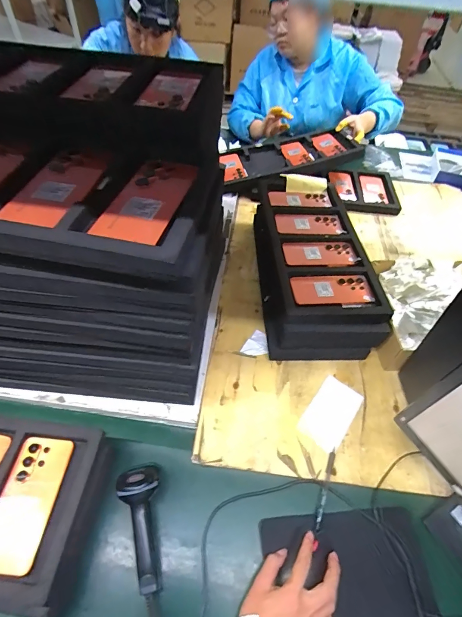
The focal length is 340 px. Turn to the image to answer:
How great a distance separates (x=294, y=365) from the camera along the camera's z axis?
0.738 m

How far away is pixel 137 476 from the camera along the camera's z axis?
52.8 cm

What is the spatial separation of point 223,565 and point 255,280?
0.606 m

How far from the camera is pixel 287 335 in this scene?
68.2cm

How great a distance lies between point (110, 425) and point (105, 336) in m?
0.241

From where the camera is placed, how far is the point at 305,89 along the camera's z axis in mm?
1288

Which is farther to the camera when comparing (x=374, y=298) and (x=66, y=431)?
(x=374, y=298)

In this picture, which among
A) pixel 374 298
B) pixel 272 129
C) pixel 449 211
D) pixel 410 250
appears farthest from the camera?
pixel 272 129

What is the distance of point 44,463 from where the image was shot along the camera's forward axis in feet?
1.722

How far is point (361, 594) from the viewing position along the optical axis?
0.507 m

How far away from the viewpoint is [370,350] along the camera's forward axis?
0.751 m

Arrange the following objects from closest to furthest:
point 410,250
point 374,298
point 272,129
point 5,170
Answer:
point 5,170, point 374,298, point 410,250, point 272,129

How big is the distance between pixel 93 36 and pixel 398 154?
3.998 ft

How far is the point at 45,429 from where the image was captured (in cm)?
54.8

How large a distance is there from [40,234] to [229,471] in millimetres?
483

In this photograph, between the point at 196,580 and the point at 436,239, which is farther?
the point at 436,239

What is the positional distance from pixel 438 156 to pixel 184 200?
130.3cm

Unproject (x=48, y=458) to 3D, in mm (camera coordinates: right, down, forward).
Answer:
(-286, 236, 532)

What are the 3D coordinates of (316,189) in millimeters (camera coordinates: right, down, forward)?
(237, -331, 941)

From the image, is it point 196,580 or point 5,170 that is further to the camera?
point 196,580

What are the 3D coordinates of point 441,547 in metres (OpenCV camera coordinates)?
(0.341, 0.385, 0.547)

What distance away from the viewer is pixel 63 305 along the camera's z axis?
1.420ft

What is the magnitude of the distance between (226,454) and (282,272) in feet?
1.274
